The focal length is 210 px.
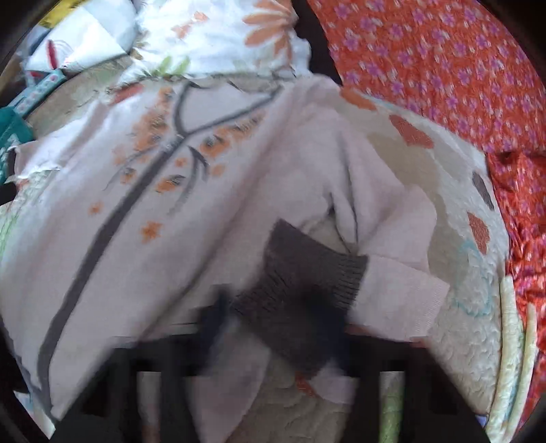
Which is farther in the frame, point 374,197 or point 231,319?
point 374,197

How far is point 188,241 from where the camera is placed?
0.436 feet

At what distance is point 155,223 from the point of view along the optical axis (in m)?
0.14

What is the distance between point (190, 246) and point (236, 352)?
0.238ft

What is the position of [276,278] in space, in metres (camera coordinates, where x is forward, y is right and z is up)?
(0.115, 0.004, -0.024)

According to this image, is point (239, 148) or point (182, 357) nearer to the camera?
point (182, 357)

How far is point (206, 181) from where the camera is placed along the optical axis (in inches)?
6.27

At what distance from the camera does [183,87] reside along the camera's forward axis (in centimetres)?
26.9

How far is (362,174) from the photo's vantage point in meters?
0.16

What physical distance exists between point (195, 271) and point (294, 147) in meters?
0.14

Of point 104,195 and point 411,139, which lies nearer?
point 104,195

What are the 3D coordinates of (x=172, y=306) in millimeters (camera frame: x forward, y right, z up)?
(113, -59, -44)

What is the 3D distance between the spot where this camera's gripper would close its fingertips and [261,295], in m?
0.02

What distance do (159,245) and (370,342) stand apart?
0.443ft

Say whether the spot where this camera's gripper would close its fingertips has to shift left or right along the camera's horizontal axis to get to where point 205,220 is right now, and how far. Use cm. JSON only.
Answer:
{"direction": "left", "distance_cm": 4.6}

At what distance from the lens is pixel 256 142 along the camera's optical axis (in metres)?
0.19

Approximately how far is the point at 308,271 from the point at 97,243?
6.15 inches

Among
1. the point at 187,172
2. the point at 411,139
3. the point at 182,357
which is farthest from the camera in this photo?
the point at 411,139

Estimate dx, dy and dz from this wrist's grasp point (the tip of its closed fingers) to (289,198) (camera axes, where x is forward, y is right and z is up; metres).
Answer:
(0.029, 0.014, 0.064)

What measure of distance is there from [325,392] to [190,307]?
9.2 centimetres

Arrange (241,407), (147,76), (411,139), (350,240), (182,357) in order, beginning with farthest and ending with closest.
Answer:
1. (147,76)
2. (411,139)
3. (350,240)
4. (241,407)
5. (182,357)

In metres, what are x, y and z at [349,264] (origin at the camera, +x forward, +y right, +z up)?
(0.114, 0.046, -0.017)

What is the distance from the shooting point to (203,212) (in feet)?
0.47

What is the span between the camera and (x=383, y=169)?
16.5cm

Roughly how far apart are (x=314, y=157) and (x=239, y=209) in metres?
0.09

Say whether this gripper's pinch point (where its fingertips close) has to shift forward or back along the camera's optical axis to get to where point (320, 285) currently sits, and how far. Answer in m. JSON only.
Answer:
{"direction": "back", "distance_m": 0.020}

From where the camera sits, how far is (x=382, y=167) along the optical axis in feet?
0.55
